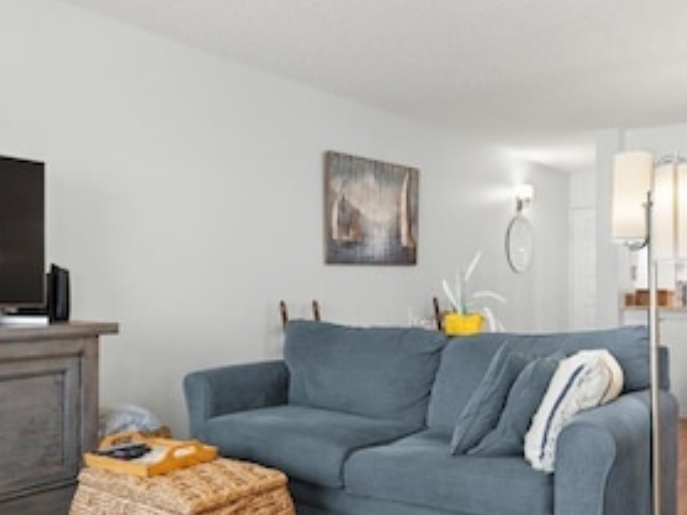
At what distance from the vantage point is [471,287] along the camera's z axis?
7193 mm

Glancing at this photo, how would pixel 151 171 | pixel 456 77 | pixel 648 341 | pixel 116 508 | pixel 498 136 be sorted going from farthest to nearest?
pixel 498 136
pixel 456 77
pixel 151 171
pixel 648 341
pixel 116 508

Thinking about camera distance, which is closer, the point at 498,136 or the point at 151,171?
the point at 151,171

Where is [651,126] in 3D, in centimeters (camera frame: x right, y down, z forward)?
(266, -112, 670)

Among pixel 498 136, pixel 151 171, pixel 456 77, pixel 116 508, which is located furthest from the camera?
pixel 498 136

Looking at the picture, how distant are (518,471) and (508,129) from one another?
479cm

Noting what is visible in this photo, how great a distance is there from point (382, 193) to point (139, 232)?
245 centimetres

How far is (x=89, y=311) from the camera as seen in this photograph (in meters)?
3.74

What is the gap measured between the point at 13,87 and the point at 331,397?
2.16m

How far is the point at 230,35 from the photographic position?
4.22m

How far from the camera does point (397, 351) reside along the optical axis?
3.53 meters

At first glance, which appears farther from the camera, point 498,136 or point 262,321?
point 498,136

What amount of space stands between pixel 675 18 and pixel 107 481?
3.62m

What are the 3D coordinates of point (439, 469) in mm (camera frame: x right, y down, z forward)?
(333, 756, 2609)

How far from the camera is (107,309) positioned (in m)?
3.83

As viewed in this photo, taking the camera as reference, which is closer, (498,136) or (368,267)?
(368,267)

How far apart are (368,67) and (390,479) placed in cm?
299

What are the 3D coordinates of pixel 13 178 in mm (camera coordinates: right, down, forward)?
(-1466, -346, 3160)

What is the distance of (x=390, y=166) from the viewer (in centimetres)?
606

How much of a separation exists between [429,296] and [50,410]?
4131 millimetres

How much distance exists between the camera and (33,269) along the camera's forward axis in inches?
126

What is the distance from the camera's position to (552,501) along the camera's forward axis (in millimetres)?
2405

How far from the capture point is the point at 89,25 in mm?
3828
